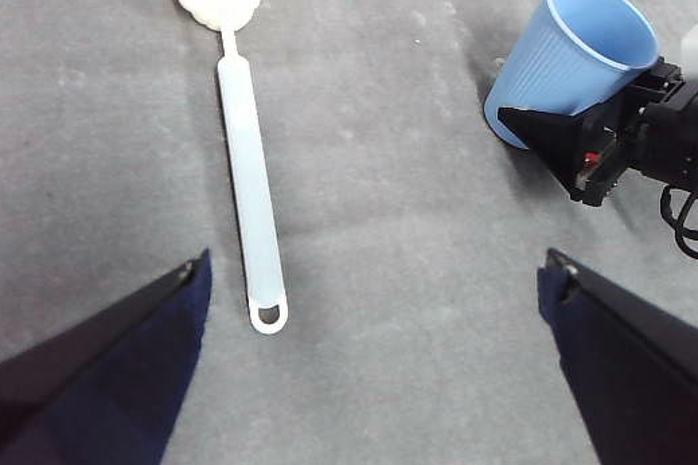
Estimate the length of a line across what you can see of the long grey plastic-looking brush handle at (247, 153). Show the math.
Real size ≈ 16.7 cm
Edge pixels: (234, 52), (271, 332)
Apparent size = √((271 - 234)² + (332 - 52)²) = 282 px
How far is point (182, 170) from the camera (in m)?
0.342
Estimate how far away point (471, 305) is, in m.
0.369
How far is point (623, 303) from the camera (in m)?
0.104
